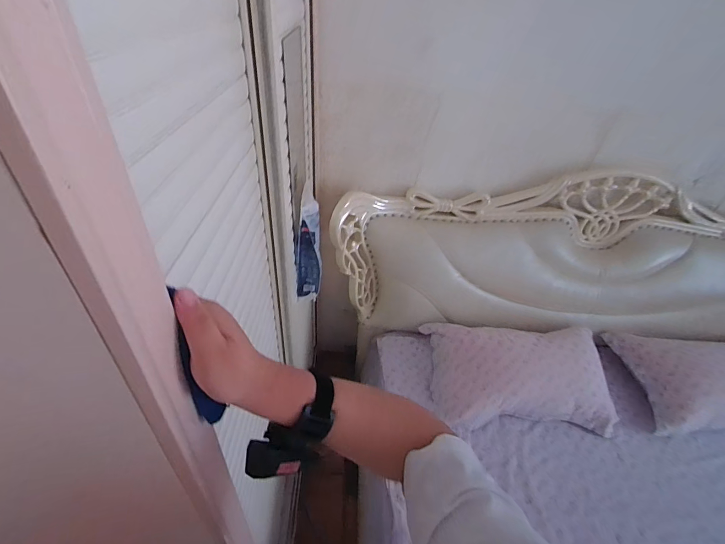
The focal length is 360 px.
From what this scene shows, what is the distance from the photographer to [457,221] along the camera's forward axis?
156.2cm

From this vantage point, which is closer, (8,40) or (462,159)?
(8,40)

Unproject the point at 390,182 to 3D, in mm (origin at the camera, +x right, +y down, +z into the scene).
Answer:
(114, -369, 1494)

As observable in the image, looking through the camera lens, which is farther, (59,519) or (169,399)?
(59,519)

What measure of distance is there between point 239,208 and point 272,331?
0.507 m

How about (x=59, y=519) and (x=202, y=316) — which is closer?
(x=202, y=316)

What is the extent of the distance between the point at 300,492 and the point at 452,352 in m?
0.857

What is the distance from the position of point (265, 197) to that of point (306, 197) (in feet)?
0.936

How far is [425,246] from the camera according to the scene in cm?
159.4

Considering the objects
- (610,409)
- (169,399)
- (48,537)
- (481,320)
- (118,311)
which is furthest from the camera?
(481,320)

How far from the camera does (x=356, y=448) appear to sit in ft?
1.259

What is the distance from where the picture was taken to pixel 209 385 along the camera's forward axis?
0.293 meters

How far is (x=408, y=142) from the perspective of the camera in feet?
4.774

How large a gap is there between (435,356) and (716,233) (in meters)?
1.379

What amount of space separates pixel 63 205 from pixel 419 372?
4.744ft

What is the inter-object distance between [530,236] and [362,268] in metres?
0.757

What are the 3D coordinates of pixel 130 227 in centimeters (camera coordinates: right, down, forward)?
(-13.9, -2.7, 21.8)

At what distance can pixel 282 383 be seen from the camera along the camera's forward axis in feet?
1.100

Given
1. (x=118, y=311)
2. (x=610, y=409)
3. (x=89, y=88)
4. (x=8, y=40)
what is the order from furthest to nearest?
(x=610, y=409)
(x=118, y=311)
(x=89, y=88)
(x=8, y=40)

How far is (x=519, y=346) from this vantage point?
51.47 inches

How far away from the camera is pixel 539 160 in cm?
141.9

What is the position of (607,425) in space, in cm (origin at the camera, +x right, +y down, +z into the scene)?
(86.2, 54.0, 128.0)

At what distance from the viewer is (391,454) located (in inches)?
14.85
